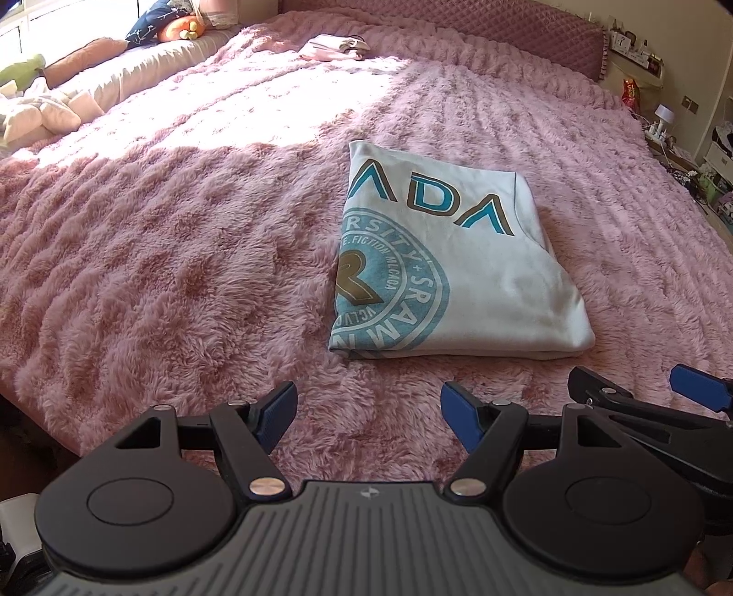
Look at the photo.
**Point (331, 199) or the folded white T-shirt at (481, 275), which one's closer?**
folded white T-shirt at (481, 275)

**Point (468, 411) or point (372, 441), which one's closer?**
point (468, 411)

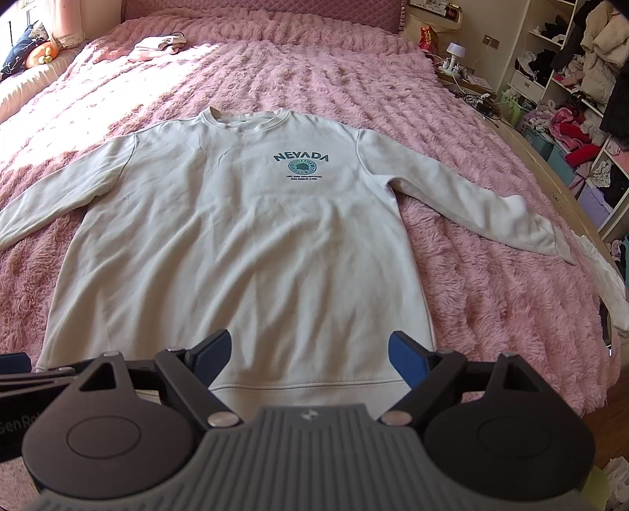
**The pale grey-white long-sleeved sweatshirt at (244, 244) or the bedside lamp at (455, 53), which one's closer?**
pale grey-white long-sleeved sweatshirt

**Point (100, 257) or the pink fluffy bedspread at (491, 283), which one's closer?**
point (100, 257)

